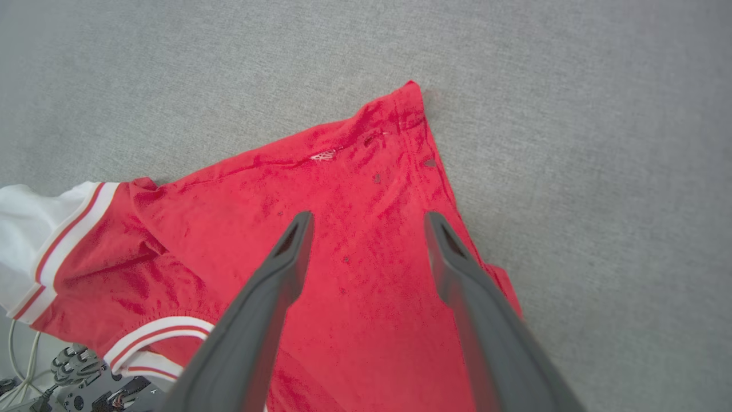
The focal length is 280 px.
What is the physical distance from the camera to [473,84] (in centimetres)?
20.4

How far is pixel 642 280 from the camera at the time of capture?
162mm

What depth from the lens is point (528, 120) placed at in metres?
0.192

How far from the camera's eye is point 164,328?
0.215 m

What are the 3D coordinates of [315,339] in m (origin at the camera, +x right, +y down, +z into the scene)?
(-0.033, 0.092, 0.188)

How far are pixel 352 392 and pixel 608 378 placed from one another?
15.6 cm

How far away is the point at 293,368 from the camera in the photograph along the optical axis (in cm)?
18.8

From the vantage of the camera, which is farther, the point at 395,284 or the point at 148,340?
the point at 148,340

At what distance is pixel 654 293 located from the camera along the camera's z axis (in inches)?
6.30

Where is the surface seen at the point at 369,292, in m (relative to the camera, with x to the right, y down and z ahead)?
(0.003, 0.060, 0.188)

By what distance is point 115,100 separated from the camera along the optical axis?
26.6 cm

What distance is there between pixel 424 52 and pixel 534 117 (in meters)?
0.095

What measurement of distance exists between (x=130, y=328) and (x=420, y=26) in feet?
1.131

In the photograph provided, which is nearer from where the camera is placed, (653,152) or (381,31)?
(653,152)

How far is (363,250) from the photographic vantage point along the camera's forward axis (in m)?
0.192

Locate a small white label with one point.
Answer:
(326,154)

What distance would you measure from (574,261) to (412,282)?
101 mm

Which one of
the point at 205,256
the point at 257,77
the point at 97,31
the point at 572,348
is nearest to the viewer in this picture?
the point at 572,348
